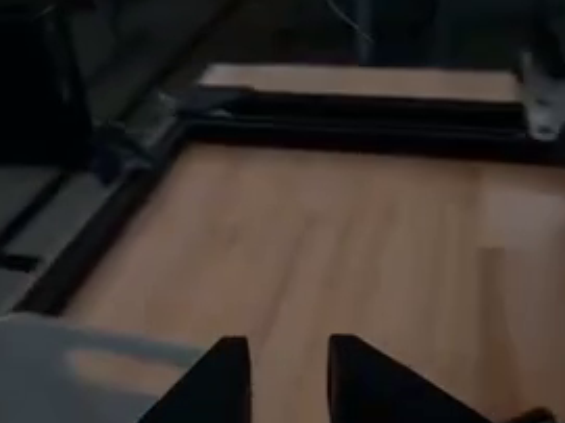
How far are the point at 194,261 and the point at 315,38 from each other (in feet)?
9.11

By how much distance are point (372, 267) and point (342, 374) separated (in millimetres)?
352

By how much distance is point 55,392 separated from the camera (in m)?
0.30

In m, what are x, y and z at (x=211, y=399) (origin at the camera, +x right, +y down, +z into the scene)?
(-0.008, 0.022, 0.078)

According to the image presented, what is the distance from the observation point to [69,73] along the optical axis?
2287 mm

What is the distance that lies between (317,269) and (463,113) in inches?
8.93

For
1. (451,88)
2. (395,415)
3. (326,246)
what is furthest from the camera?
(451,88)

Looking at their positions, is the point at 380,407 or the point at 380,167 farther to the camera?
the point at 380,167

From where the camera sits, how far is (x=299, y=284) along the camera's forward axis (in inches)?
16.97

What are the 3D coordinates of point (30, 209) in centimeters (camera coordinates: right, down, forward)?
(-81.5, -0.7, 212.4)

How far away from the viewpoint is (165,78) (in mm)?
2869

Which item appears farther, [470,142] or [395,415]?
[470,142]

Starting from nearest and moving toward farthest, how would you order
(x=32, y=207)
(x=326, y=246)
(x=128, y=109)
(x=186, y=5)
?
(x=326, y=246), (x=32, y=207), (x=128, y=109), (x=186, y=5)

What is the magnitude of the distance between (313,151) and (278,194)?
0.242ft

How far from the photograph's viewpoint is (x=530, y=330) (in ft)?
1.27

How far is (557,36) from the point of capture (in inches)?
24.97

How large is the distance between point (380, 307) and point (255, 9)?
331.6 centimetres

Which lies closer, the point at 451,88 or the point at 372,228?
the point at 372,228

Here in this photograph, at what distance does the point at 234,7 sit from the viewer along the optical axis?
3.59 m

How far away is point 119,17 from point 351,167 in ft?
10.58

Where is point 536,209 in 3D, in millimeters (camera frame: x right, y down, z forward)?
(178, -1, 491)

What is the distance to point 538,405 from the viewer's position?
1.120ft

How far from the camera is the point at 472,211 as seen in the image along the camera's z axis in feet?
1.62
